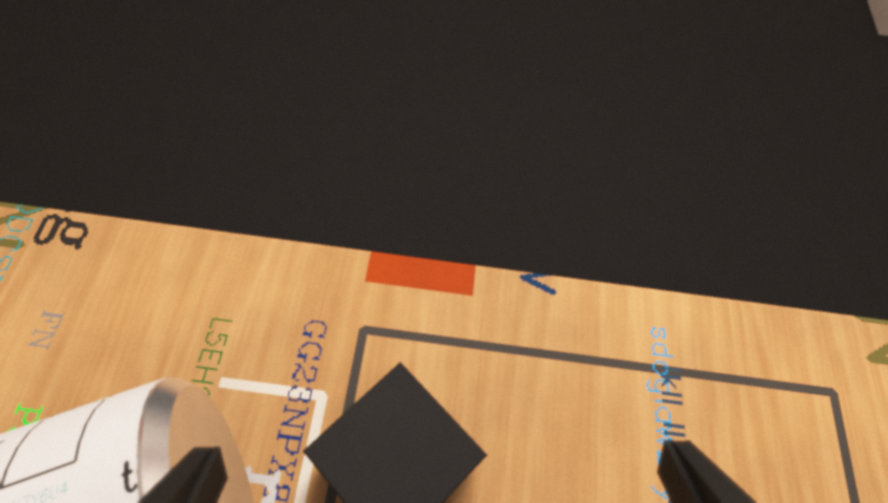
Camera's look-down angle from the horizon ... 64 degrees
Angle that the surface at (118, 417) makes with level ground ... 38 degrees
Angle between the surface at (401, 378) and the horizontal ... 0 degrees
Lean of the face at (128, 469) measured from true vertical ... 73 degrees
